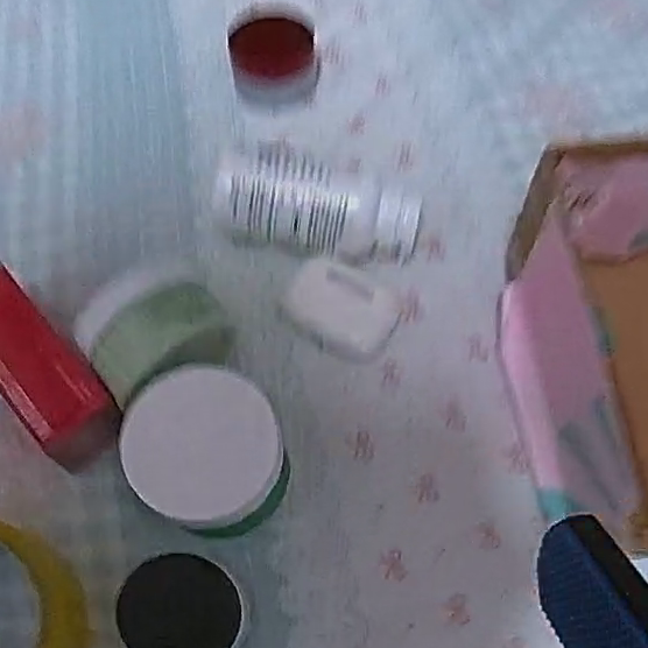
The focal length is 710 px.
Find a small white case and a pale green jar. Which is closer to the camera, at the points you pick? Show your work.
Small white case: pixel (339, 308), depth ~ 35.5 cm
Pale green jar: pixel (156, 329), depth ~ 31.8 cm
Comparison: 31.8 < 35.5
Closer: pale green jar
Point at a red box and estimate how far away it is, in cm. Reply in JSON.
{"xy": [30, 366], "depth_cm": 32.7}
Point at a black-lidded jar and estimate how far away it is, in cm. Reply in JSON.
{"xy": [180, 617], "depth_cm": 27.9}
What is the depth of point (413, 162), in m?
0.392
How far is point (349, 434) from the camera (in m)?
0.336
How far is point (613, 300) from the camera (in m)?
0.334
